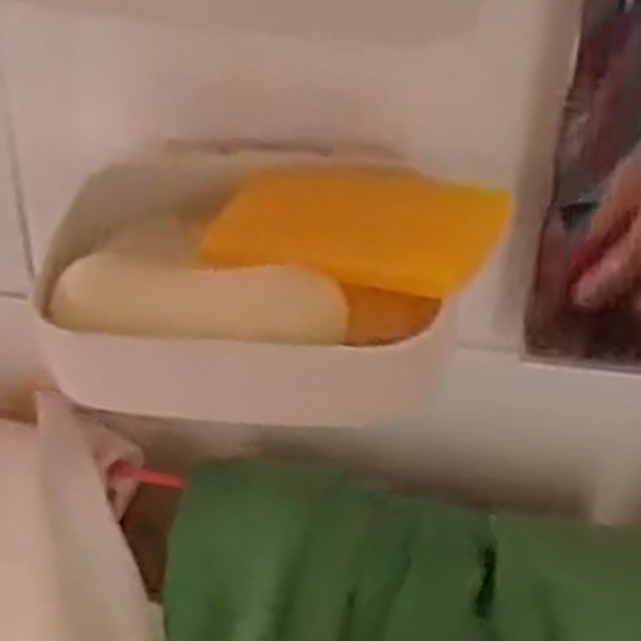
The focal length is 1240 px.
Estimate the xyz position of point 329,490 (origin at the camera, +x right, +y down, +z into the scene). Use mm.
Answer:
(3, 58, 423)

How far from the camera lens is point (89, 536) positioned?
45.6 cm

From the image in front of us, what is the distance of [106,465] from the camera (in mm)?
457

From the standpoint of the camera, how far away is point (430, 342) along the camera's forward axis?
35.3cm

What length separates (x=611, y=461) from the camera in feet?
1.547

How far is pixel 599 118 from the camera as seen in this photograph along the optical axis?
899 mm

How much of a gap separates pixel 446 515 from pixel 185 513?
0.313 feet

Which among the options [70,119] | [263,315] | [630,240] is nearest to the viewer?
[263,315]

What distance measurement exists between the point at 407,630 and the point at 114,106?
0.695 feet

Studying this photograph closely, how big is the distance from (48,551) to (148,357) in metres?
0.126

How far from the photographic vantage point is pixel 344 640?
447 mm

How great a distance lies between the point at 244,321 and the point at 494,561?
151mm

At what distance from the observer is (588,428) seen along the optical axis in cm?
46.9

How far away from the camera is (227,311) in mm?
352

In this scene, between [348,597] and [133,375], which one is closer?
[133,375]

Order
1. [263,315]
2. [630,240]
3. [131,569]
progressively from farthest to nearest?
[630,240] → [131,569] → [263,315]

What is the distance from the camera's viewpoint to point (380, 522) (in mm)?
434

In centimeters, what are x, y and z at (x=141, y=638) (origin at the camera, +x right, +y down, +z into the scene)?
(-7.0, 12.4, 47.5)

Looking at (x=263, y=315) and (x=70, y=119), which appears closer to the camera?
(x=263, y=315)

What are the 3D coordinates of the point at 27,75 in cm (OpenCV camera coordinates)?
(-9.6, -8.0, 41.1)

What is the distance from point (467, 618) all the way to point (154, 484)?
0.411ft

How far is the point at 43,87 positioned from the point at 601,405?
22.7cm

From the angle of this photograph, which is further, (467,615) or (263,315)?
(467,615)
